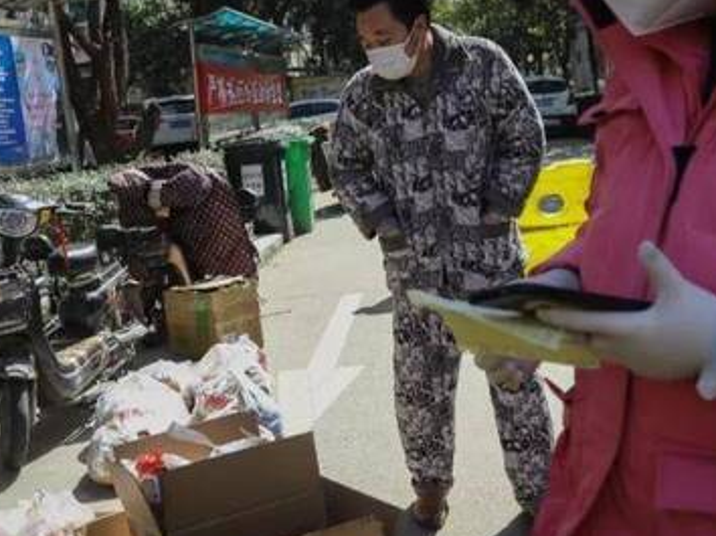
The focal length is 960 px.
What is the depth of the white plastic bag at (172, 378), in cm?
502.0
